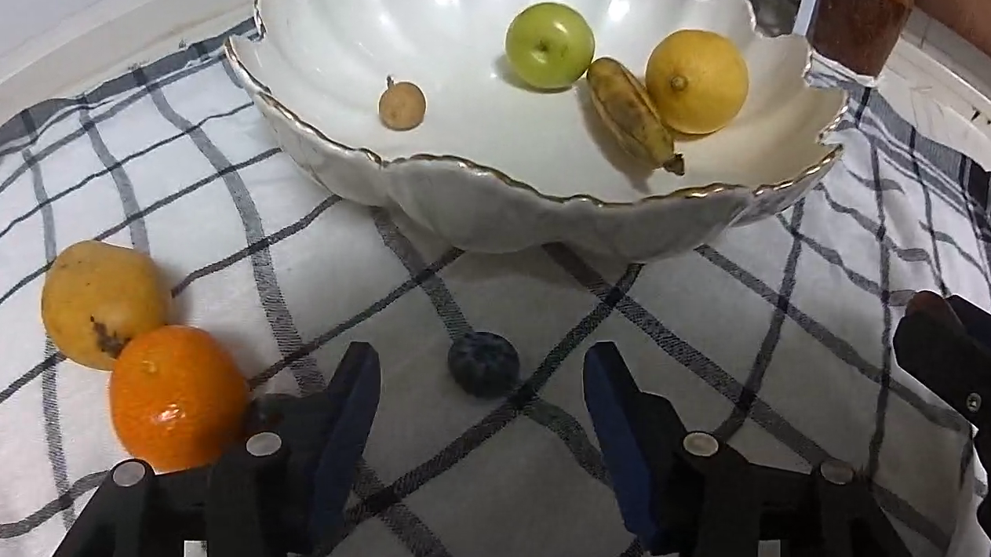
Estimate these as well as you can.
Input: For a loop over y counting up from 0 in top-left-origin pixel coordinates, which is reached first, the dark blueberry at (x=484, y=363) or the yellow fruit at (x=697, y=73)?
Output: The yellow fruit.
Input: Reading the image line by line, starting at the top like a page of text, which of the yellow fruit at (x=697, y=73) or the dark blueberry comes earlier?
Output: The yellow fruit.
Input: After the wrist spins the camera half a turn around its viewing axis, where would the yellow fruit at (x=697, y=73) be relative to the dark blueberry: left or right?
Output: Left.
Input: For someone facing the camera, would it be right to tell them the dark blueberry is on their right compared to the yellow fruit at (x=697, y=73)?
Output: Yes.
